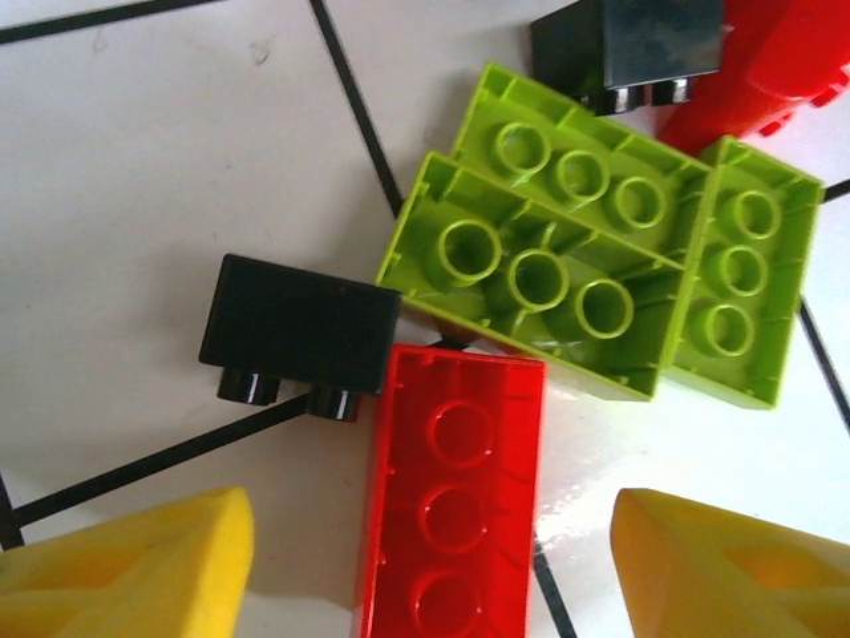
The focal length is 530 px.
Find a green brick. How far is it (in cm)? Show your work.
Pixel: (748, 273)
Endpoints: (713, 395), (766, 156)
Apparent size = sqrt((766 - 713)^2 + (395 - 156)^2) = 245 px
Physical size: about 6.4 cm
Distance from the camera = focal length * physical size / apparent size = 530 * 6.4 / 245 = 13.8 cm
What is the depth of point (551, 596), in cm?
12.3
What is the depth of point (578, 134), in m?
0.13
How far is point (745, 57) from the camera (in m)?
0.12
